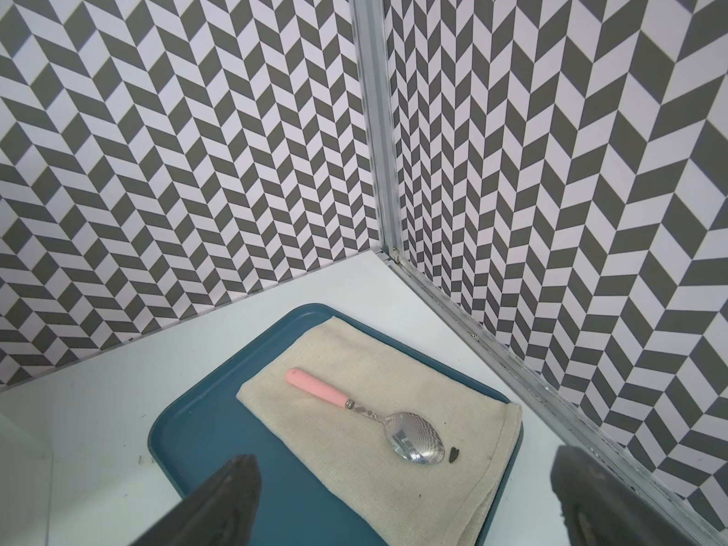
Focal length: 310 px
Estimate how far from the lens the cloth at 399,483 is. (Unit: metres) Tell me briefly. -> Maybe 0.241 m.
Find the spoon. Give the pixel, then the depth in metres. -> 414,439, 0.264 m
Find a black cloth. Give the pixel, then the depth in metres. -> This photo doesn't show any black cloth.
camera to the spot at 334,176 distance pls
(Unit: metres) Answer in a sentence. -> The spot at 334,176 sits about 0.510 m away.
